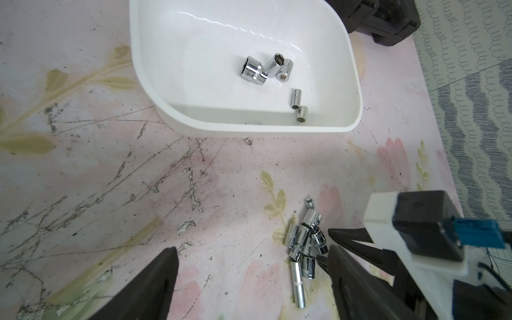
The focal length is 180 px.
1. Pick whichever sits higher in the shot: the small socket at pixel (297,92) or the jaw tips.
the small socket at pixel (297,92)
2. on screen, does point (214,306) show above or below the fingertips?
below
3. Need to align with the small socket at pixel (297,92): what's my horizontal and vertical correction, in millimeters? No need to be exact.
right: 64 mm and up: 48 mm
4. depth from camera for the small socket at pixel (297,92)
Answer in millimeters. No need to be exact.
256 mm
